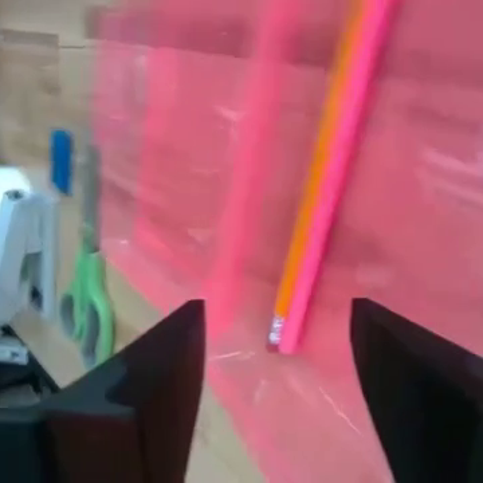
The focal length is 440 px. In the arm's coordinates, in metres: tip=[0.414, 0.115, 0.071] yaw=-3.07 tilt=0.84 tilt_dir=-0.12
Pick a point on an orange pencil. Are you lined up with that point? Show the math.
Orange pencil: pixel (310, 201)
Where the gripper would land if it went straight down: (411, 266)
Error right in the picture ≈ -0.041 m
Error up in the picture ≈ 0.020 m
Picture right, in the arm's axes = (cos(yaw), sin(yaw)) = (cos(-3.07), sin(-3.07)) = (-0.997, -0.072)
Picture up, in the arm's axes = (-sin(yaw), cos(yaw)) = (0.072, -0.997)
Move = error right × picture right + error up × picture up = -0.041 × (-0.997, -0.072) + 0.020 × (0.072, -0.997) = (0.042, -0.017) m
Target = tip + move = (0.414, 0.115) + (0.042, -0.017) = (0.456, 0.098) m
Distance to move = √(0.042² + (-0.017)²) = 0.045 m
Lined up (within 0.02 m)? 0.045 ≥ 0.02, so no
